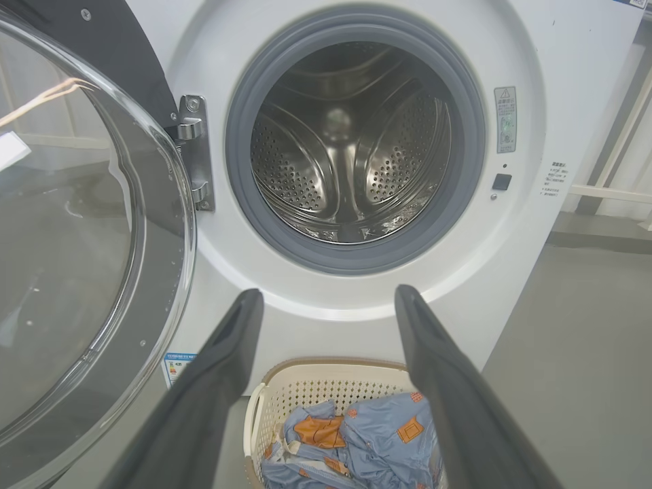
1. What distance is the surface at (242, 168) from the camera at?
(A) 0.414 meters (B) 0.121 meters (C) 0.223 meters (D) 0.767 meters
(A)
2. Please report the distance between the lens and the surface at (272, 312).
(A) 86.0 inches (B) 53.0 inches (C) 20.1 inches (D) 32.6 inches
(C)
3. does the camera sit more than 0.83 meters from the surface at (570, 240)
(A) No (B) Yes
(B)
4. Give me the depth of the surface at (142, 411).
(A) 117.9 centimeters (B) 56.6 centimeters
(B)
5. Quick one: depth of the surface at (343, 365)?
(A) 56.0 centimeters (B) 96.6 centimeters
(A)
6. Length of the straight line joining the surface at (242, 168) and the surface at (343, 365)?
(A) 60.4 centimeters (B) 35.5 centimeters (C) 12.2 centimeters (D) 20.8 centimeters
(B)
